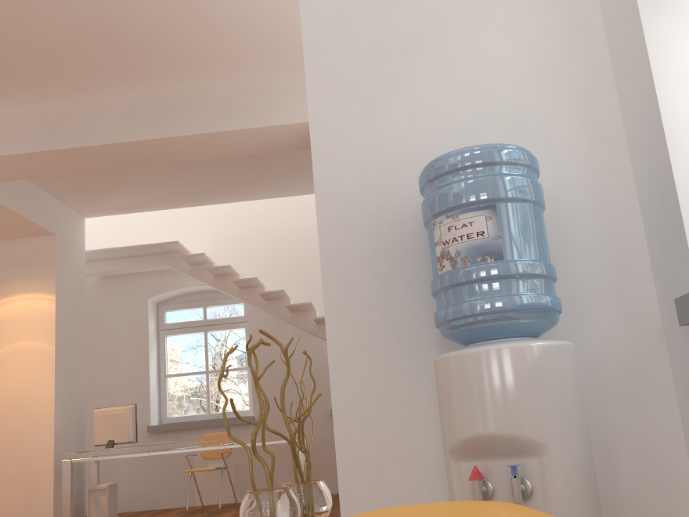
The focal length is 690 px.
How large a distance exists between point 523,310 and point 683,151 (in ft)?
2.45

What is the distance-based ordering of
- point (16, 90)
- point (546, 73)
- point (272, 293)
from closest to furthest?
point (546, 73) < point (16, 90) < point (272, 293)

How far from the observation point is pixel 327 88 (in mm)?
2589

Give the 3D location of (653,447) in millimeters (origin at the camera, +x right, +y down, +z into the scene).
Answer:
(989, 605, 2206)

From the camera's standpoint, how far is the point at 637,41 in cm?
227

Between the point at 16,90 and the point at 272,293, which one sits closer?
the point at 16,90

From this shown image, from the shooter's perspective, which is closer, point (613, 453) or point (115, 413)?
point (613, 453)

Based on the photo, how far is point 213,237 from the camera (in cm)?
923

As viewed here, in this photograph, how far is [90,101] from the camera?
540cm

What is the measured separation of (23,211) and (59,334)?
1.32 m

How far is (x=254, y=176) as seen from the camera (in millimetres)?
7299

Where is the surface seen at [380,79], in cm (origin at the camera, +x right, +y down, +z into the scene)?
(13, -66, 258)

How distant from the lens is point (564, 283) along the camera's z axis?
7.72 feet

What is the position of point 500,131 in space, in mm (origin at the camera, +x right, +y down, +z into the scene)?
(562, -458, 2499)

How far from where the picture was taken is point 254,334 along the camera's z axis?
8880mm

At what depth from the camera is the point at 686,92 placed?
2.16 metres

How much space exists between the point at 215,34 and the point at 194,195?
3183 mm

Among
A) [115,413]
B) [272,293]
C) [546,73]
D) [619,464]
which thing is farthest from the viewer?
[272,293]

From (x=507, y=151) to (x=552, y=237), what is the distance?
500 millimetres

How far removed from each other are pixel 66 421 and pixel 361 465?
5.75m

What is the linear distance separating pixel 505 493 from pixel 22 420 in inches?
248

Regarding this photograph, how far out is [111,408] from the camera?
275 inches

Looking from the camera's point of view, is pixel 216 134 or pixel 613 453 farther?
pixel 216 134
